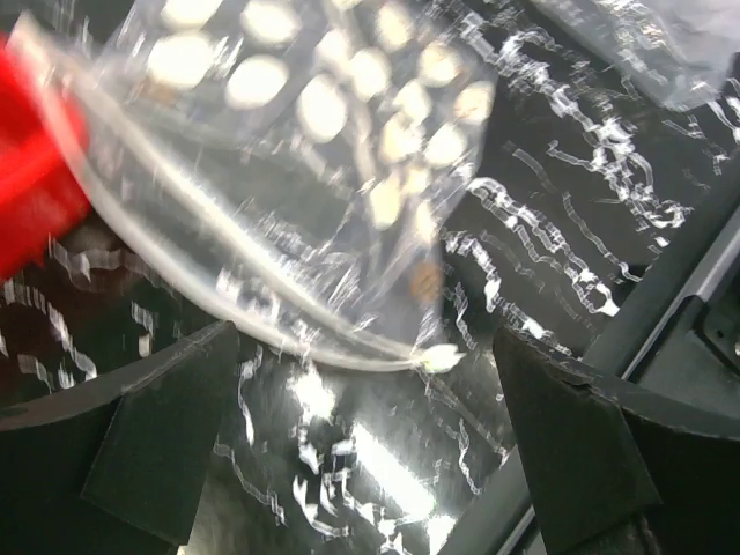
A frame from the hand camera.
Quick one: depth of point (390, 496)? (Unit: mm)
Its depth is about 254 mm.
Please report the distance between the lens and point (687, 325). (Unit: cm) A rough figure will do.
Looks like 34 cm.
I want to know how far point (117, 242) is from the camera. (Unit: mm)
Close to 261 mm.
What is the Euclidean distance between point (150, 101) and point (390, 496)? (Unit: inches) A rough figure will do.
I'd say 10 in.
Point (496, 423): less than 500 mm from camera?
Yes
